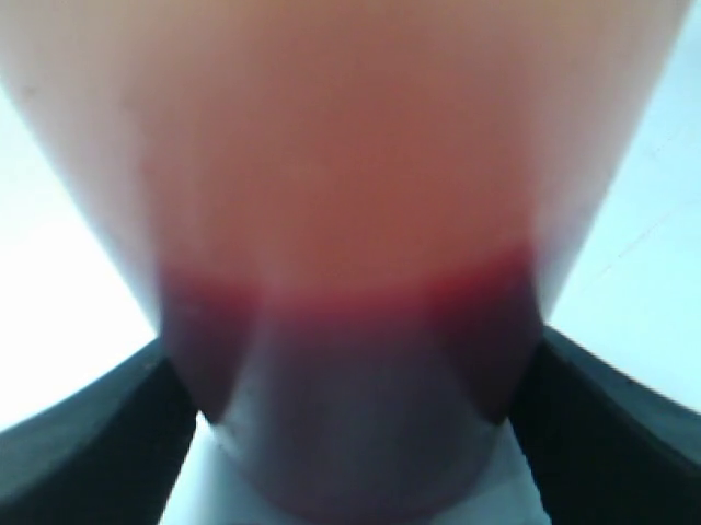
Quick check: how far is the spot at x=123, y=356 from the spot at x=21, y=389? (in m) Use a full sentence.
The vector from the spot at x=123, y=356 to the spot at x=21, y=389 has a length of 0.027 m.
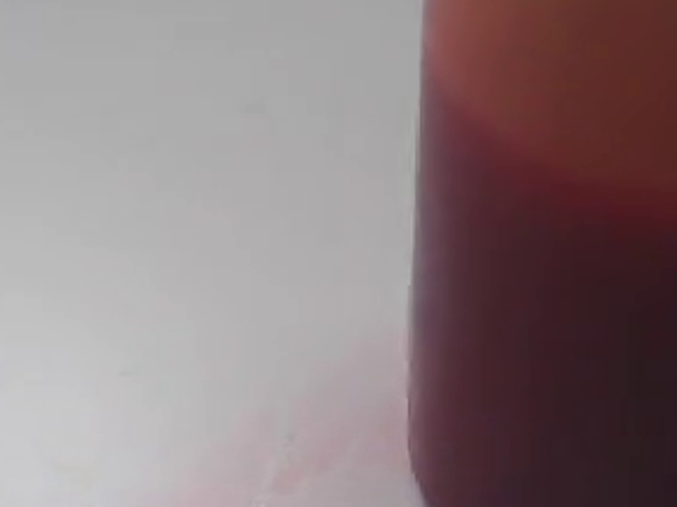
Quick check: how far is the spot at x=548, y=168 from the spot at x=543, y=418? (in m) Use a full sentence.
The vector from the spot at x=548, y=168 to the spot at x=543, y=418 has a length of 0.041 m.
